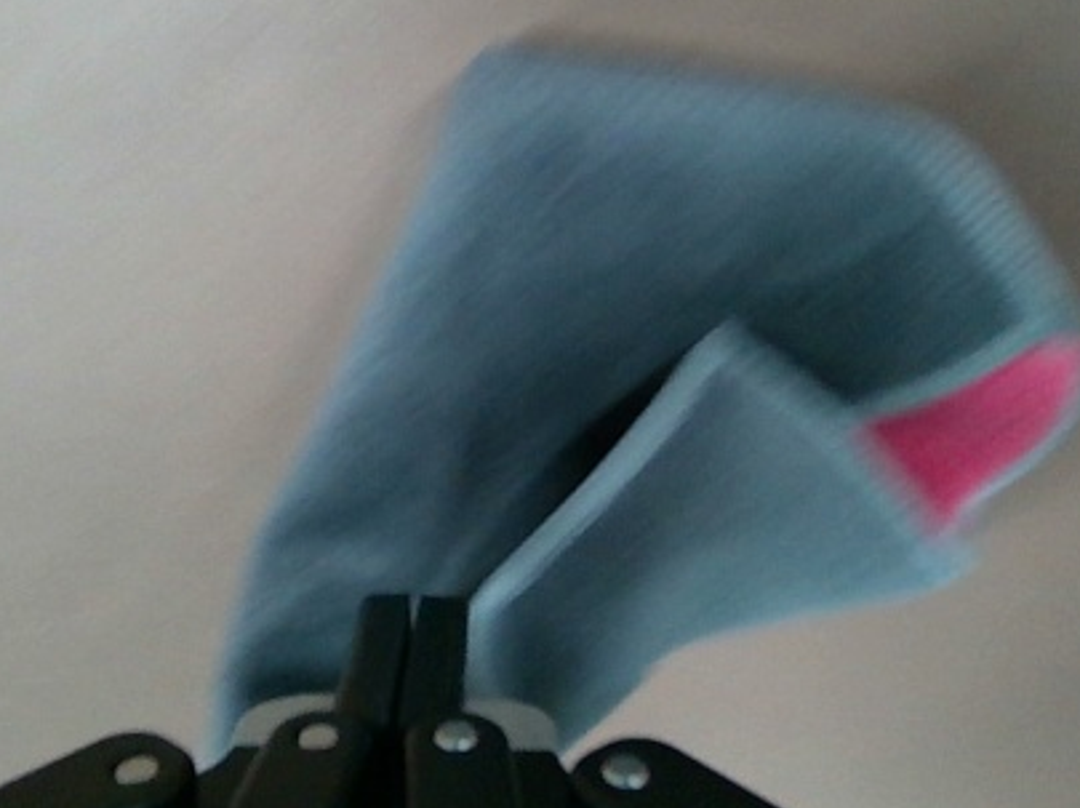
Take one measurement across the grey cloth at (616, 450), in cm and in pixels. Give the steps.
Real size ≈ 12.1 cm
Endpoints: (355, 335), (923, 586)
Size in the image = √((923 - 355)² + (586 - 335)²) = 621 px
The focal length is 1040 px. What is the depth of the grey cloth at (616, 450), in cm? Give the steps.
Depth = focal length · real size / size in the image = 1040 · 12.1 / 621 = 20.3 cm
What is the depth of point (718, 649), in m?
0.241
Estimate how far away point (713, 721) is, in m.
0.249
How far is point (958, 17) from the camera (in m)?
0.193
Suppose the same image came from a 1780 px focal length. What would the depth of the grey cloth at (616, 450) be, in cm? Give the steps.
Depth = focal length · real size / size in the image = 1780 · 12.1 / 621 = 34.7 cm
